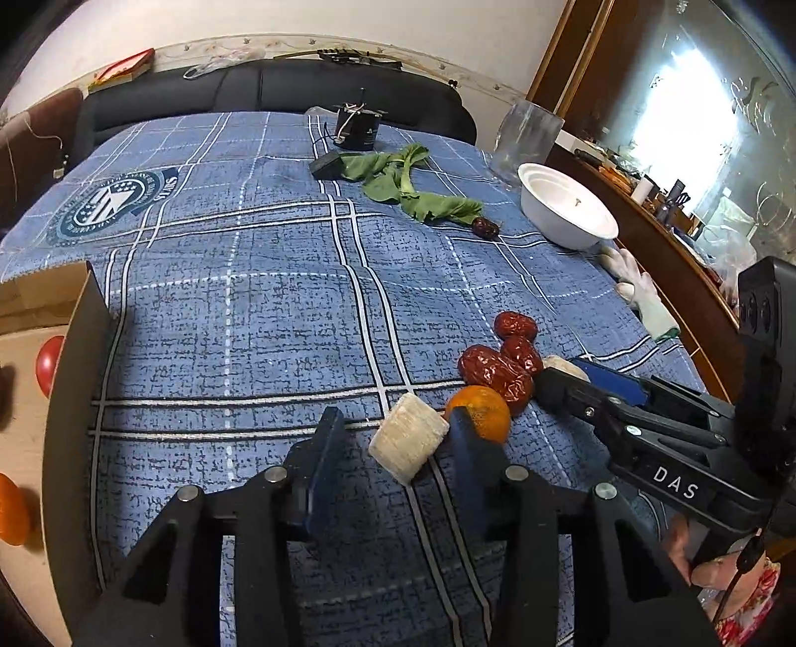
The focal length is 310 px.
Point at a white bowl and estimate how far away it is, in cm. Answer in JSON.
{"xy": [556, 198], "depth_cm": 35.4}
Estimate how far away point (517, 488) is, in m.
0.069
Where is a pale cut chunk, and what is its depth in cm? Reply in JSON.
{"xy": [413, 430], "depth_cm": 10.8}
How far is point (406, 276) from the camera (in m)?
0.200
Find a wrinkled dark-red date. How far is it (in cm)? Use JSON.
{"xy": [482, 367], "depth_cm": 14.7}
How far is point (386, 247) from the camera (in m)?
0.211
